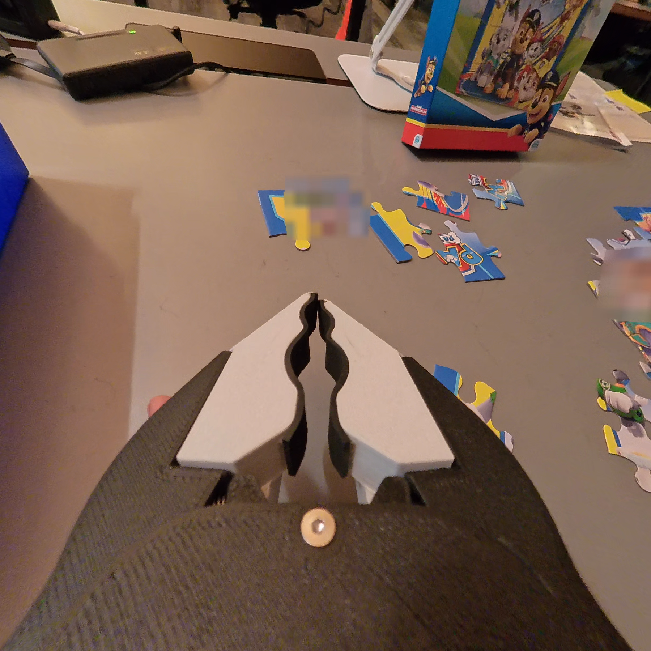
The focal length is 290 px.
Distance from camera: which is greater, the box at (495, 68) or point (258, 64)?
Answer: Of the two, the box at (495, 68) and point (258, 64), the farther is point (258, 64).
Looking at this photo, would you say point (187, 311) is nearer to the camera than point (256, 386)? True or false?
Answer: false
Could you estimate how far point (528, 269) is from the camera?
Answer: The distance from the camera to point (528, 269) is 272 mm.
Say which is more distant from the camera: point (436, 136) or point (440, 439).
Answer: In this photo, of point (436, 136) and point (440, 439), the more distant one is point (436, 136).
